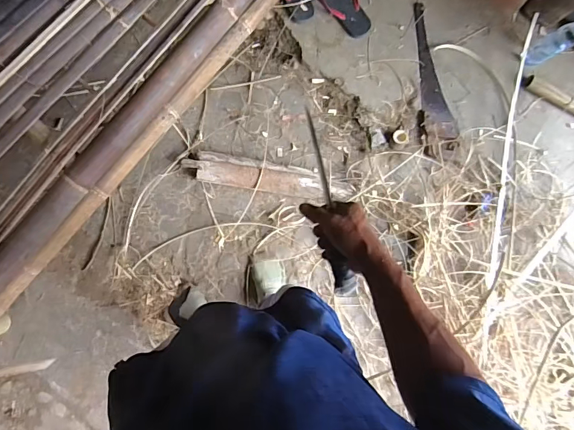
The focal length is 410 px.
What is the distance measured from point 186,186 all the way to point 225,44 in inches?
16.91

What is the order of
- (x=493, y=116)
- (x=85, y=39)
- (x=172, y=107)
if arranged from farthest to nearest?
(x=493, y=116) → (x=172, y=107) → (x=85, y=39)

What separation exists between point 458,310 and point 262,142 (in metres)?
0.77

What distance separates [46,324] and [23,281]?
0.685 feet

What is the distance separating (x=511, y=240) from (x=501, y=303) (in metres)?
0.20

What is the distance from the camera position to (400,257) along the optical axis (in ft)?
4.03

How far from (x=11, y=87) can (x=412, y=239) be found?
1.12 m

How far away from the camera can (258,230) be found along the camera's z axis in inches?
50.06

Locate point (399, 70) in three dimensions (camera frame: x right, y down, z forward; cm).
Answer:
(34.9, -45.0, 130.4)

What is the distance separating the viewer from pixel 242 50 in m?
1.29

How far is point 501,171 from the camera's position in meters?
1.28

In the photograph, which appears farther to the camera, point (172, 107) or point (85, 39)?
point (172, 107)

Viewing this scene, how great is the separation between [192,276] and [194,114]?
1.661ft

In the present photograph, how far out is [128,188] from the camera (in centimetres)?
123.0

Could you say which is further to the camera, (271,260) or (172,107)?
(271,260)

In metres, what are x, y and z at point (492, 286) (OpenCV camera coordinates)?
(0.589, 0.208, 1.210)

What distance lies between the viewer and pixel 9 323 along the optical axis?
1.17 meters

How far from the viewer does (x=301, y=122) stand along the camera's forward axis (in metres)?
1.30

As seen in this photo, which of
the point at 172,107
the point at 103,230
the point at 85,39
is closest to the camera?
the point at 85,39

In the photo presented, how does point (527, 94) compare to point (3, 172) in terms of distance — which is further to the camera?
point (527, 94)

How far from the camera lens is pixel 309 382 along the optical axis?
0.33 m

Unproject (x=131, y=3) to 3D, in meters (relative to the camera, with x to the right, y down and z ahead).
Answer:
(-0.353, -0.477, 0.907)

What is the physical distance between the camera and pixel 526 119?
133.9 centimetres
